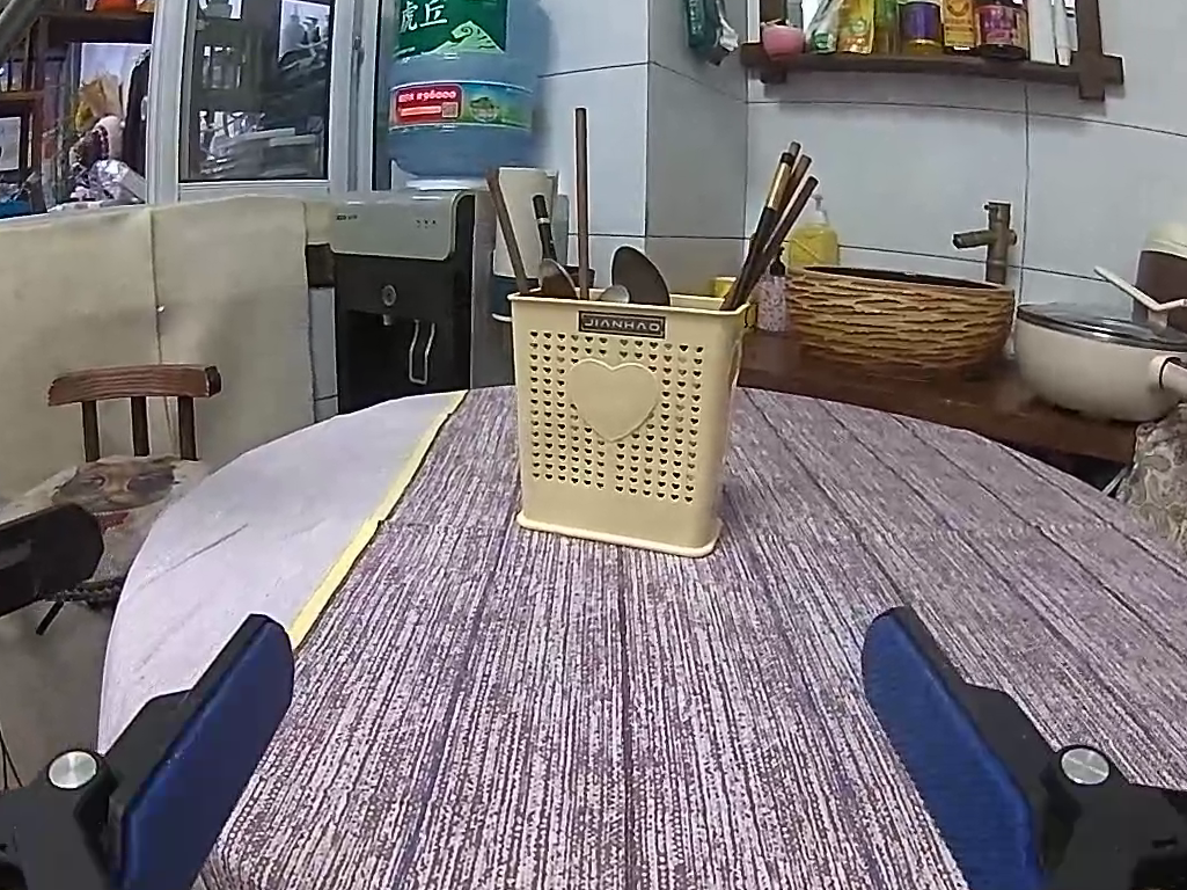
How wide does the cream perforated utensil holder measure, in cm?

13.0 cm

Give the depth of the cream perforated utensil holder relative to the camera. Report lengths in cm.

41.8 cm

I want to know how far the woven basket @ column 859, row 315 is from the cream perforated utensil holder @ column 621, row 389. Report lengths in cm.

63.7 cm

